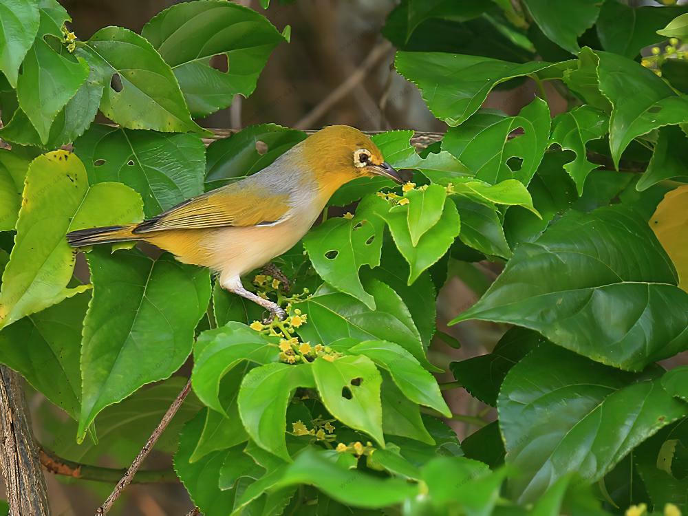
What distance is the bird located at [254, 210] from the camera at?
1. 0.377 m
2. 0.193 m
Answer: 1
